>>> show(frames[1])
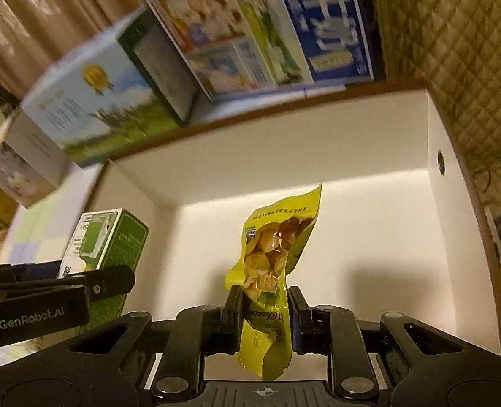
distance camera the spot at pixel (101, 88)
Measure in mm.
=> Close to 429 mm.
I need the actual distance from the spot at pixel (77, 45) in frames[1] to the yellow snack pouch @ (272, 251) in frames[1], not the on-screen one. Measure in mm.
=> My estimate is 1691 mm.
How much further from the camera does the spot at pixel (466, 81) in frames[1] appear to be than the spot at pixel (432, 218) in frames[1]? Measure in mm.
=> Something like 135 mm.
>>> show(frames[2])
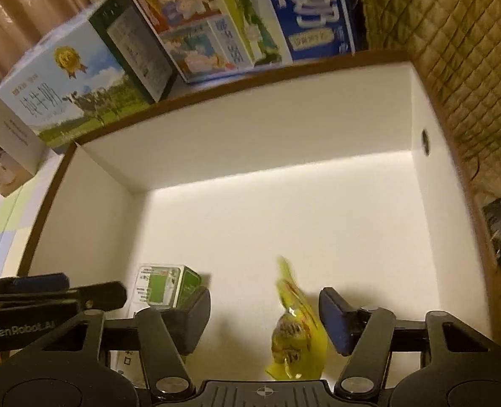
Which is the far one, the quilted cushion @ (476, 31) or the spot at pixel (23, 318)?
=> The quilted cushion @ (476, 31), it's more distant.
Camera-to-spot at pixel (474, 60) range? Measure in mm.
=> That's 371 mm.
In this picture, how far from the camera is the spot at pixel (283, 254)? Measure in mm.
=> The depth is 275 mm.
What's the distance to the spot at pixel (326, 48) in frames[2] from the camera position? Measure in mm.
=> Maybe 373 mm.
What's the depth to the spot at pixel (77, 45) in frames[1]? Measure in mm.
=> Roughly 1295 mm from the viewpoint.
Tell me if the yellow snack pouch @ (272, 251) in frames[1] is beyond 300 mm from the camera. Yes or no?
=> No
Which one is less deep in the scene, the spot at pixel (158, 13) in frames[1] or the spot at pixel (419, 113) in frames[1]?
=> Looks like the spot at pixel (419, 113) in frames[1].
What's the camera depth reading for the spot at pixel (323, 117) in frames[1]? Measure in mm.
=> Close to 260 mm.
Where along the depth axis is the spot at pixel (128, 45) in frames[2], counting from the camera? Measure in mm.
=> About 401 mm from the camera.
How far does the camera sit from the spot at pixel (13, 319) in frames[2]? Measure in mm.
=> Looks like 108 mm.
